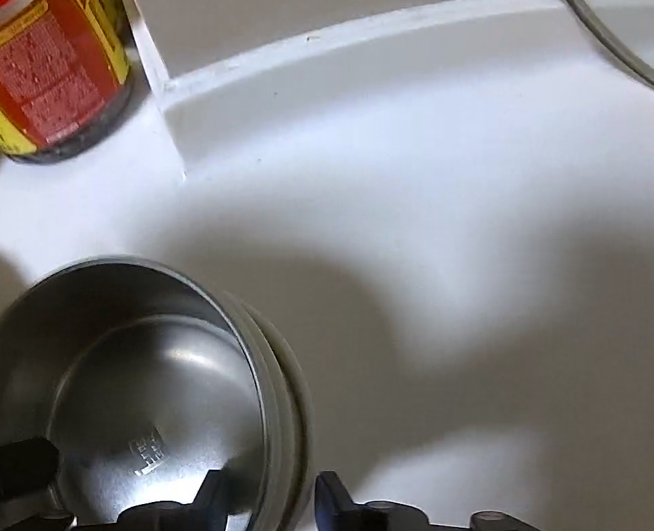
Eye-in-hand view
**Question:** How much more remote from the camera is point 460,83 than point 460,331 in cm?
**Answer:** 7.3 centimetres.

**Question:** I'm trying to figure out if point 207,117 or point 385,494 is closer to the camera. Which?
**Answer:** Point 385,494.

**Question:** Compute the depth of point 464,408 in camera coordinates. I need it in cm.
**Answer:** 21.7 centimetres.

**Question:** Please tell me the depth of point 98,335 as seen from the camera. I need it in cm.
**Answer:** 15.5 centimetres.

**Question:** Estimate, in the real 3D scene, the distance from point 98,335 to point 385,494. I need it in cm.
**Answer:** 13.5 centimetres.

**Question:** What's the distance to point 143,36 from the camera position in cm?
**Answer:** 28.1 centimetres.

